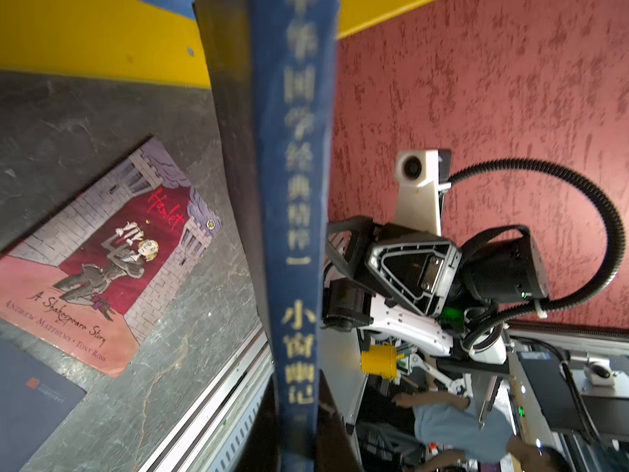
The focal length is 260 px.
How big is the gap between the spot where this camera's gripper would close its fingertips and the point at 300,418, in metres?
0.03

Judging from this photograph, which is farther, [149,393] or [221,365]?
[221,365]

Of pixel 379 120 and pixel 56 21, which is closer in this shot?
pixel 56 21

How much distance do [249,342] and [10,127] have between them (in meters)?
0.36

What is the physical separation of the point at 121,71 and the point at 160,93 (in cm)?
4.8

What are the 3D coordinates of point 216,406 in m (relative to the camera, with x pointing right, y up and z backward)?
(-0.137, -0.221, -0.360)

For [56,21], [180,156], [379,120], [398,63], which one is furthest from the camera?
[379,120]

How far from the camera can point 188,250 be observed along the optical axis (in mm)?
312

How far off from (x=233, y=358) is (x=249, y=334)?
0.04 m

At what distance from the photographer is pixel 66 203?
0.705 ft

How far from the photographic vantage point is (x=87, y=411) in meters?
0.23

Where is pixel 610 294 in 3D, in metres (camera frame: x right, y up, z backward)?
(0.645, -0.119, -0.629)

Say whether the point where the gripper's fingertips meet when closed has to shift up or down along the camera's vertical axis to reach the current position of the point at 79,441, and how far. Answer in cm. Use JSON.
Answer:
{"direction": "down", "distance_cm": 11.8}

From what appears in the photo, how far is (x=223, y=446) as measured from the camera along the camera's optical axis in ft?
1.20

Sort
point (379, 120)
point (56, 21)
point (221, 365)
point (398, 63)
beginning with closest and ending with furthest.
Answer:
point (56, 21), point (221, 365), point (398, 63), point (379, 120)

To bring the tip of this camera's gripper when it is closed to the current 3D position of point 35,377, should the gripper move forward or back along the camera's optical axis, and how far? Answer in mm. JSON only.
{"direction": "forward", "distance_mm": 90}

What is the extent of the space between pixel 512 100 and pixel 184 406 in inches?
29.78

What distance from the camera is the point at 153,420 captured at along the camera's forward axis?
11.00 inches

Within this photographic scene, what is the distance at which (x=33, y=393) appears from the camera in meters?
0.18

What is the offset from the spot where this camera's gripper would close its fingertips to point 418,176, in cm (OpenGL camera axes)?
(10.5, 10.3, -16.5)

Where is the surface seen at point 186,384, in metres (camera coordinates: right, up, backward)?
(-0.159, -0.172, -0.319)

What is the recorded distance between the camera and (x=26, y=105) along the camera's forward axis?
19.3 centimetres

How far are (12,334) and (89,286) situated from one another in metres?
0.06

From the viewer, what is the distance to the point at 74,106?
221mm

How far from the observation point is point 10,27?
0.18m

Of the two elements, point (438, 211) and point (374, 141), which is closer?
point (438, 211)

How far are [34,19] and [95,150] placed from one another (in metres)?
0.09
